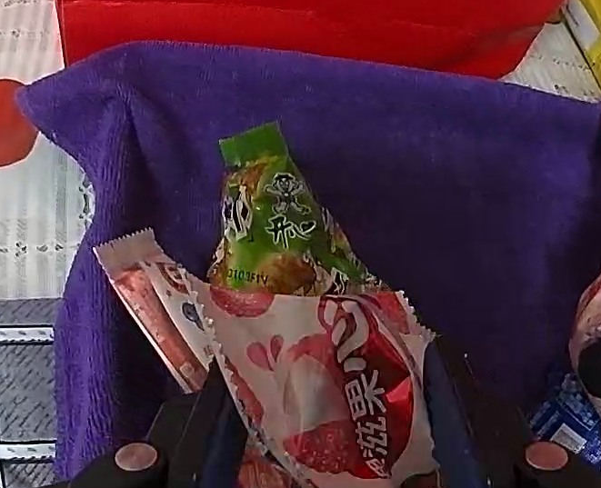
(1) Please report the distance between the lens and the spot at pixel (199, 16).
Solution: Close to 20.2 cm.
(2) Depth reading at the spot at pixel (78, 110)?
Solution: Estimated at 18.2 cm.
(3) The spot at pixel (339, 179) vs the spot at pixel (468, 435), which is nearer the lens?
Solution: The spot at pixel (468, 435) is closer to the camera.
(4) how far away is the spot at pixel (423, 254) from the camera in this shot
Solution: Roughly 22.4 cm.
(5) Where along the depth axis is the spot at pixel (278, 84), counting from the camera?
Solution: Roughly 21.6 cm.
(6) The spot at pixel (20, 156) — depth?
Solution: I'd say 20.5 cm.
